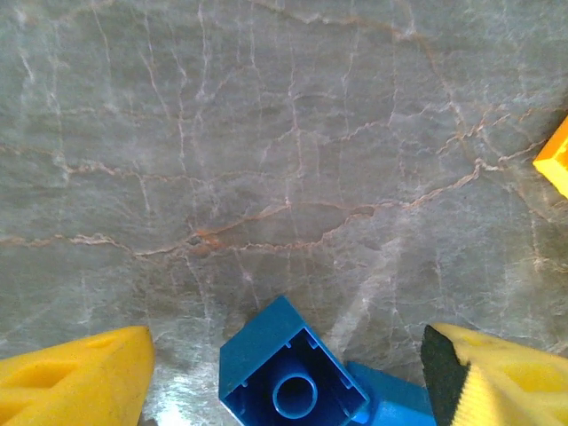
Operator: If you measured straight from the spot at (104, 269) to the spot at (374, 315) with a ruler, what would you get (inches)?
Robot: 4.3 in.
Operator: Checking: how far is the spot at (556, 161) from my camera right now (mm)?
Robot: 146 mm.
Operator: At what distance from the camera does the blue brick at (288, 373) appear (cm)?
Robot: 10.0 cm.
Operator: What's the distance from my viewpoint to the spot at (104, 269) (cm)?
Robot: 13.0 cm.
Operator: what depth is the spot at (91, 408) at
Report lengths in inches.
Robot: 2.7 in.
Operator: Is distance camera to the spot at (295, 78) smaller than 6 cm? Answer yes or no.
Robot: No.
